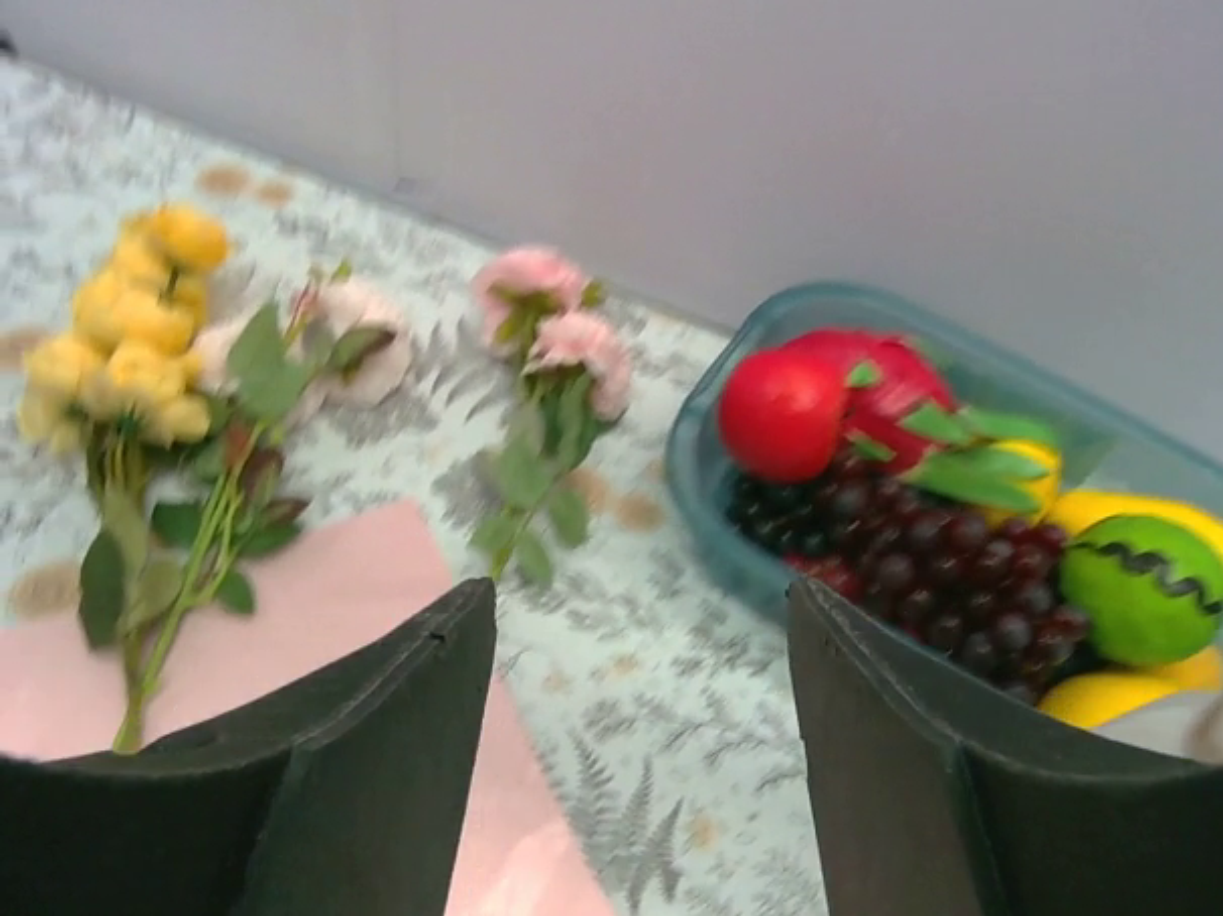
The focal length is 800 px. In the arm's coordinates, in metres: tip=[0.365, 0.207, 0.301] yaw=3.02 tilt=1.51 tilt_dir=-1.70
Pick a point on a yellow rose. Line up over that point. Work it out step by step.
Yellow rose: pixel (65, 362)
Spot straight below the gripper: (549, 880)
Error right in the picture ≈ -0.282 m
Error up in the picture ≈ 0.230 m
Picture right, in the arm's axes = (cos(yaw), sin(yaw)) = (cos(3.02), sin(3.02)) = (-0.993, 0.121)
Picture up, in the arm's axes = (-sin(yaw), cos(yaw)) = (-0.121, -0.993)
Move = error right · picture right + error up · picture up = -0.282 · (-0.993, 0.121) + 0.230 · (-0.121, -0.993) = (0.252, -0.263) m
Target = tip + move = (0.365, 0.207) + (0.252, -0.263) = (0.617, -0.056) m
Distance to move = √(0.252² + (-0.263)²) = 0.364 m
Lined up to begin with (within 0.02 m)? 0.364 ≥ 0.02, so no
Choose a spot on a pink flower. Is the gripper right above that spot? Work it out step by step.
Pink flower: pixel (576, 337)
Spot straight below the gripper: (549, 880)
Error right in the picture ≈ -0.010 m (measured parallel to the ground, though from here the point appears right of the landing spot)
Error up in the picture ≈ 0.299 m
Picture right, in the arm's axes = (cos(yaw), sin(yaw)) = (cos(3.02), sin(3.02)) = (-0.993, 0.121)
Picture up, in the arm's axes = (-sin(yaw), cos(yaw)) = (-0.121, -0.993)
Move = error right · picture right + error up · picture up = -0.010 · (-0.993, 0.121) + 0.299 · (-0.121, -0.993) = (-0.026, -0.298) m
Target = tip + move = (0.365, 0.207) + (-0.026, -0.298) = (0.339, -0.091) m
Distance to move = √((-0.026)² + (-0.298)²) = 0.299 m
Lined up (within 0.02 m)? 0.299 ≥ 0.02, so no
